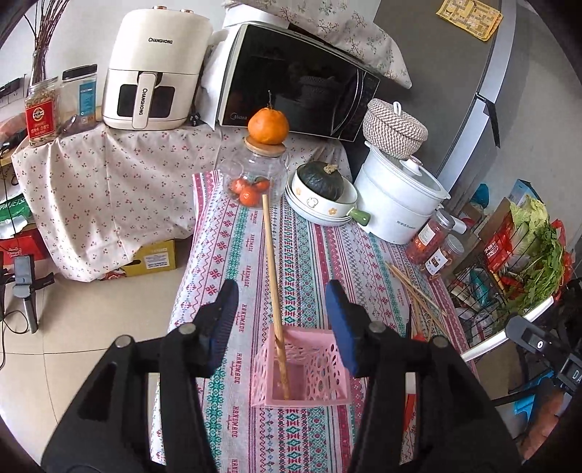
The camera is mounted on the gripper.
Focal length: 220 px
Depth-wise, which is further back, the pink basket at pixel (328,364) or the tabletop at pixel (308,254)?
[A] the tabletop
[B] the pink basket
A
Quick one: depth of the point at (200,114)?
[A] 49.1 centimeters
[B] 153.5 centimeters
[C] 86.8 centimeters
A
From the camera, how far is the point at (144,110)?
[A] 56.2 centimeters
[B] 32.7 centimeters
B
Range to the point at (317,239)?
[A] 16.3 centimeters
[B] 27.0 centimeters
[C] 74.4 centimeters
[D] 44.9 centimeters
D
